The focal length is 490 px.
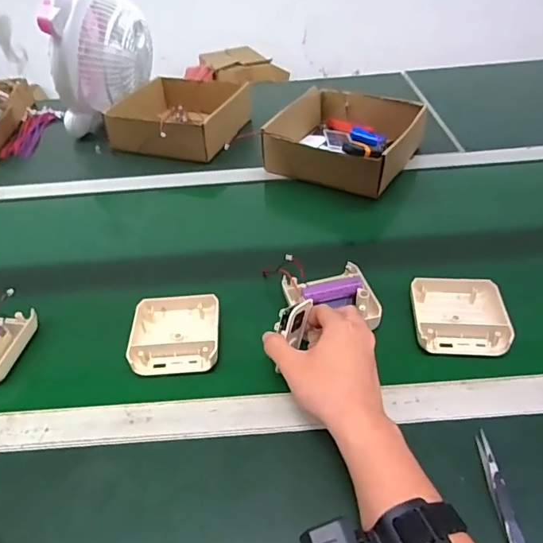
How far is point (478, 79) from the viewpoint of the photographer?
1.113 metres

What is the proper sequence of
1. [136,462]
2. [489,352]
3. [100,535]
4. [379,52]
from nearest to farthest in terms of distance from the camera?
[100,535] → [136,462] → [489,352] → [379,52]

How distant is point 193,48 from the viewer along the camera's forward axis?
7.457 ft

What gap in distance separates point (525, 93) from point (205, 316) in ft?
3.114

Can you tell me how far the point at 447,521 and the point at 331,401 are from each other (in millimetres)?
113

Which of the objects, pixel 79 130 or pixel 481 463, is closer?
pixel 481 463

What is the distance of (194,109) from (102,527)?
2.604 feet

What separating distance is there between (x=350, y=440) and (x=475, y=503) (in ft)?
0.411

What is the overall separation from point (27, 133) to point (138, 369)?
0.668 m

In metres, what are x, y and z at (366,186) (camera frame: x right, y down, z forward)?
(0.138, -0.123, 0.707)

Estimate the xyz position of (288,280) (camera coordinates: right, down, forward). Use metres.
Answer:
(0.020, 0.010, 0.557)

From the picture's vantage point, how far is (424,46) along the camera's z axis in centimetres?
217.9

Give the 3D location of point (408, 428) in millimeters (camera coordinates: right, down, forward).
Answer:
(124, 143, 444)

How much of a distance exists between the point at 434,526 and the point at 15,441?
368mm

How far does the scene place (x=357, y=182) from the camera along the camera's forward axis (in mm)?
716

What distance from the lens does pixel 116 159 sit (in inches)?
35.07

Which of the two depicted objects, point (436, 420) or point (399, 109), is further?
point (399, 109)

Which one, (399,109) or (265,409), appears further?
(399,109)

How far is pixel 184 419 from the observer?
45.4 centimetres

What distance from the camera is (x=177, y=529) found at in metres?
0.381

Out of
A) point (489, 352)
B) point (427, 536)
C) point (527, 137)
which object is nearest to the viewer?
point (427, 536)

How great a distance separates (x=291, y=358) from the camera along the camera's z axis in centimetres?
42.8

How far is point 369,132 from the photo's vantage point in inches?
33.42
